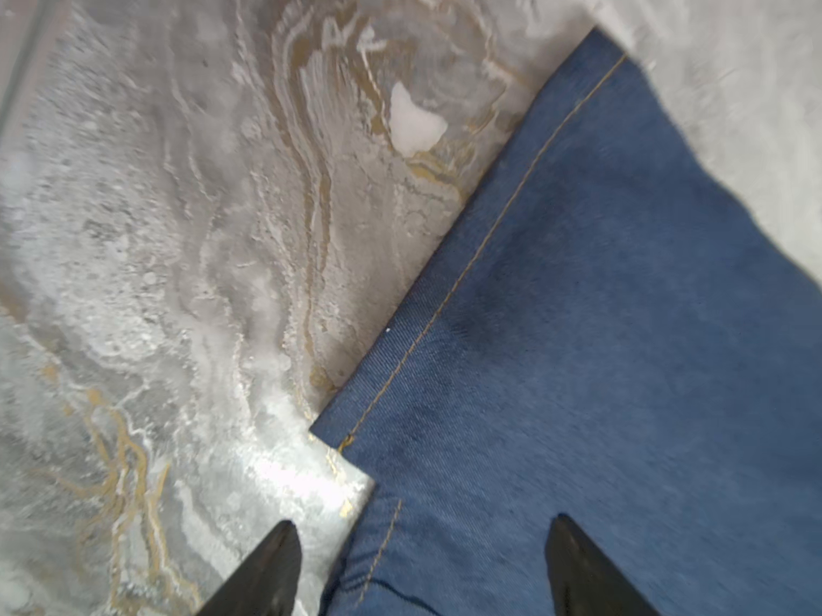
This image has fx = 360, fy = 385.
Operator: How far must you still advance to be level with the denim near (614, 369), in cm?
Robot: 6.2
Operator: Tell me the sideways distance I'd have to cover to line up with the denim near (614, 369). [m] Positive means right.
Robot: +0.079
